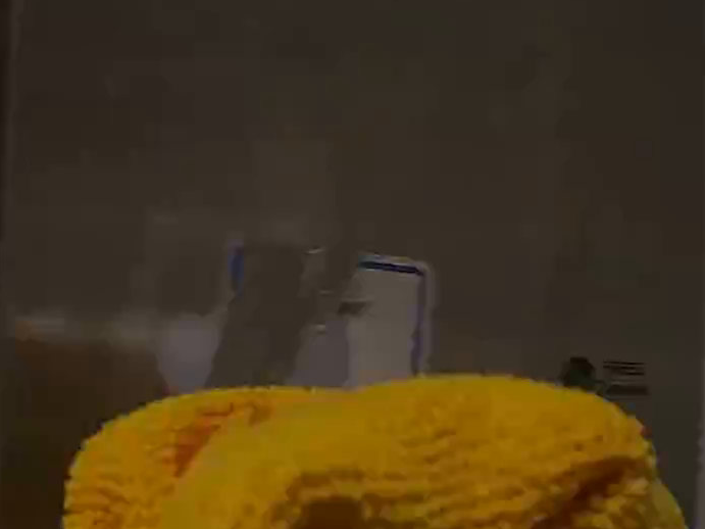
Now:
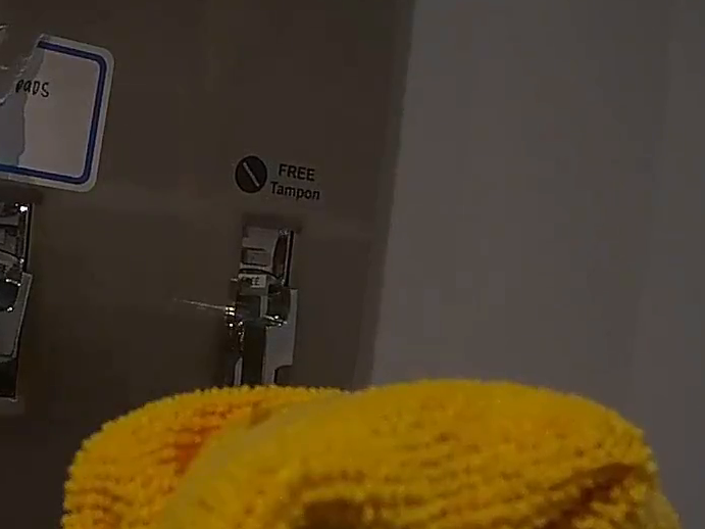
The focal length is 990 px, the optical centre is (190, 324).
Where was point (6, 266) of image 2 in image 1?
hidden
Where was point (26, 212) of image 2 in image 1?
hidden
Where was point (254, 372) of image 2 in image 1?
out of view
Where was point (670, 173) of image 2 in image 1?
out of view
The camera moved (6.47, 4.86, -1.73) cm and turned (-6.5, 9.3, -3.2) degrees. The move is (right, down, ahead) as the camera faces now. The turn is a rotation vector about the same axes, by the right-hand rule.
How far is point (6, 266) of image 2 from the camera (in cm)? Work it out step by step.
Same point in image 1: hidden, so can't triangulate
Depth: about 40.2 cm
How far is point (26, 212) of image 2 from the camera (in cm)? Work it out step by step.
Same point in image 1: hidden, so can't triangulate
Depth: about 40.2 cm
